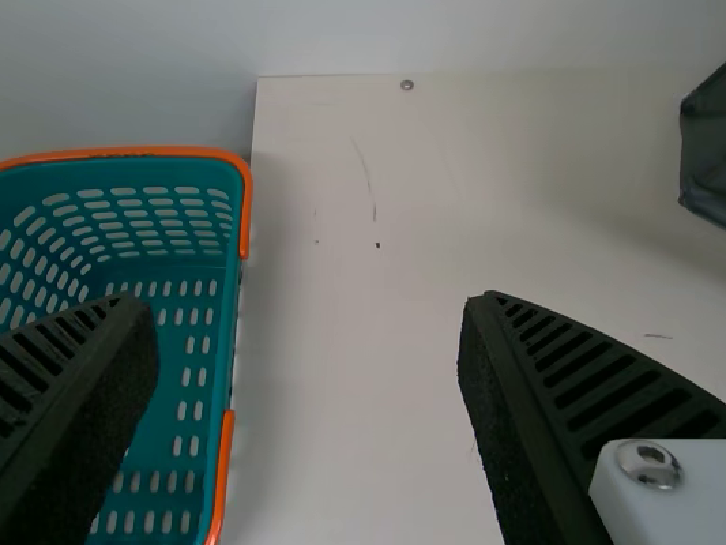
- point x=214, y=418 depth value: 35.0 centimetres
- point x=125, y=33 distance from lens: 51.6 centimetres
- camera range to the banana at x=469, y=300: banana not found
